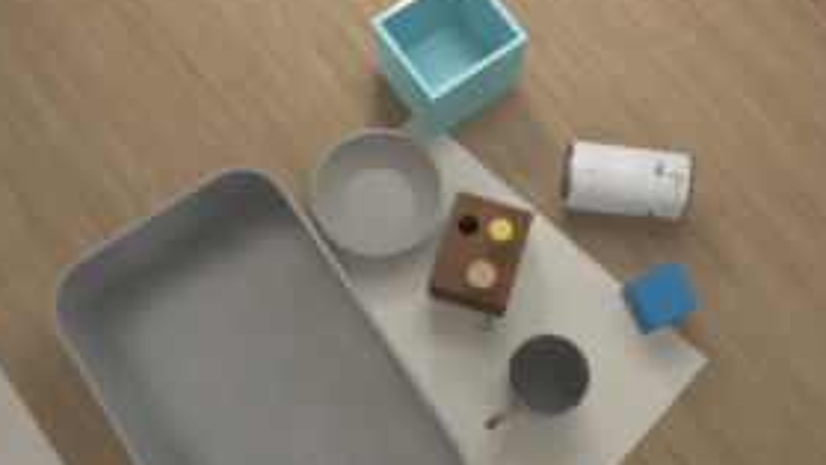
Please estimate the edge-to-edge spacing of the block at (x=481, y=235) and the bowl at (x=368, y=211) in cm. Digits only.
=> 1
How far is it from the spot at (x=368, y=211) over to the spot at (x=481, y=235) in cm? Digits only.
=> 13
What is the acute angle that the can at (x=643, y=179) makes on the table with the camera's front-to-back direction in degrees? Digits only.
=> 78
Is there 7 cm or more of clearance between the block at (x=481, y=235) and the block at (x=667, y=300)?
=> Yes.
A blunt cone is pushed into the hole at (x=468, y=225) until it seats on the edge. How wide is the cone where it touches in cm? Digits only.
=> 2
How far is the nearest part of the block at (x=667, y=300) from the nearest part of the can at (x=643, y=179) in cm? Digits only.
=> 5
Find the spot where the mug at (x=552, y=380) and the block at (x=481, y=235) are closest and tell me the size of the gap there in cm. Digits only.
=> 4
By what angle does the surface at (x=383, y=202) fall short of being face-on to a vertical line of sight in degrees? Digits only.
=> 0
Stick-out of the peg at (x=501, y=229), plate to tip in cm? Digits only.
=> 2
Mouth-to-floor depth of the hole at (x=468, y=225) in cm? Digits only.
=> 3
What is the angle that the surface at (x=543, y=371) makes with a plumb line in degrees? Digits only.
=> 89
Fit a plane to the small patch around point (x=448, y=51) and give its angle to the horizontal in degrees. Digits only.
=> 0
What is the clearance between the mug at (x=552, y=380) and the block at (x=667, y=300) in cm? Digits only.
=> 8
